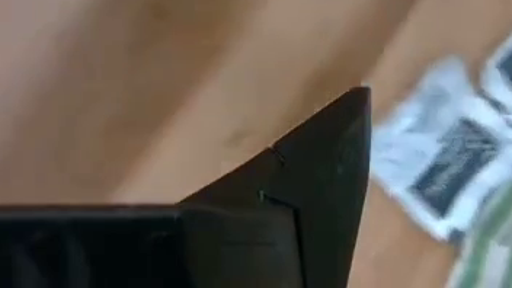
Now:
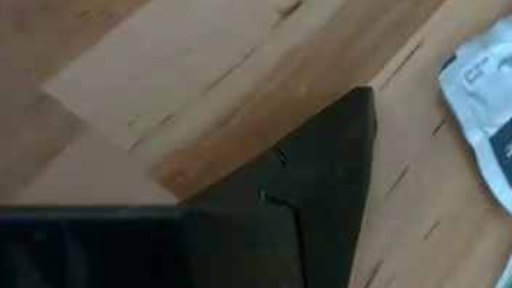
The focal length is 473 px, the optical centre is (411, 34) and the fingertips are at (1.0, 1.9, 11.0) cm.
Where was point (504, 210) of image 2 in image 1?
[434, 238]
